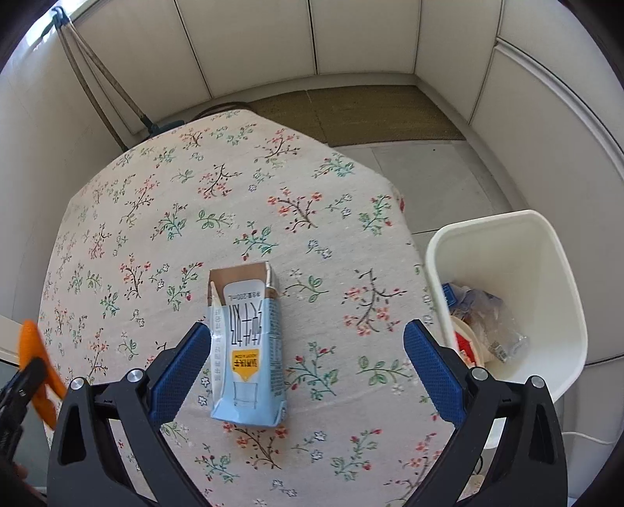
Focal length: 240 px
1. How far away from the viewer does the point at (465, 226) sit?
202 mm
2. What's the depth of the point at (337, 445) in this frame?
144 mm
3. how about the point at (190, 133), is it farther than 200 mm from the camera
yes
4. Verify: the point at (124, 319) has smaller depth from the camera than the point at (206, 187).
yes
